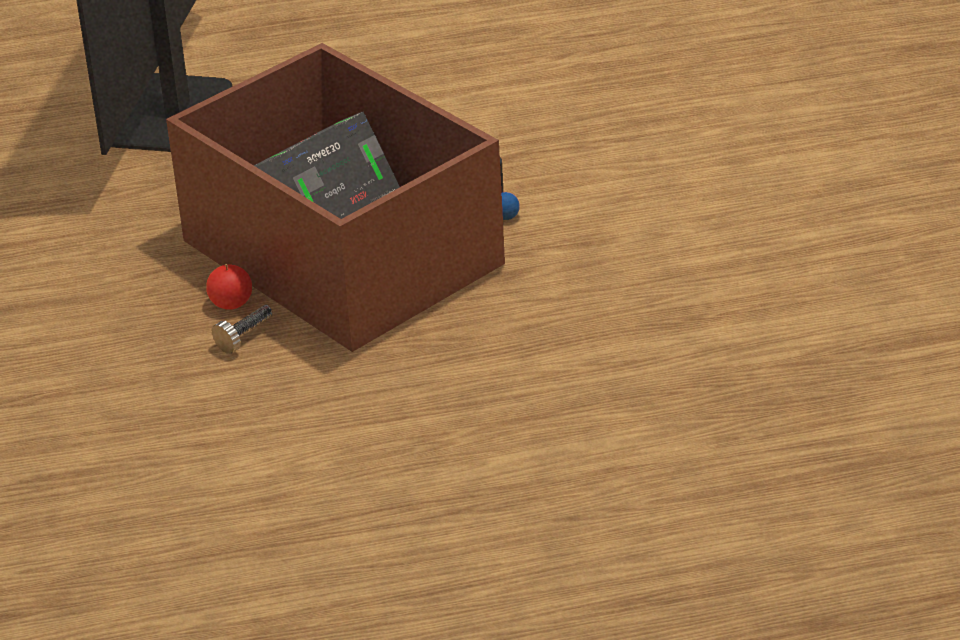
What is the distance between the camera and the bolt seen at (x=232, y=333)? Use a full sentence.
From the viewpoint of this photo, the bolt seen at (x=232, y=333) is 3.6 m away.

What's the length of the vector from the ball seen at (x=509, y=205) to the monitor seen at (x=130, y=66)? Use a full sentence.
The direct distance between the ball seen at (x=509, y=205) and the monitor seen at (x=130, y=66) works out to 0.6 m.

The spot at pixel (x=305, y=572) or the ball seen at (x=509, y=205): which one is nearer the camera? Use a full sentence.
In the comparison between the spot at pixel (x=305, y=572) and the ball seen at (x=509, y=205), the closer to the camera is the spot at pixel (x=305, y=572).

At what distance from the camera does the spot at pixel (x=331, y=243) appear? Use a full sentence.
The estimated depth of the spot at pixel (x=331, y=243) from the camera is 3.5 m.

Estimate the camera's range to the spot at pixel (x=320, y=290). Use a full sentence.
The spot at pixel (x=320, y=290) sits 3.6 m from the camera.

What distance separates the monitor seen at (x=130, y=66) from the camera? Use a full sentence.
The monitor seen at (x=130, y=66) has a depth from the camera of 3.9 m.

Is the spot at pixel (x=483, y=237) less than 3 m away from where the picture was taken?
no

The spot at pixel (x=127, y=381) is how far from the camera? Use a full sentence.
The image puts the spot at pixel (x=127, y=381) at a depth of 3.6 m.

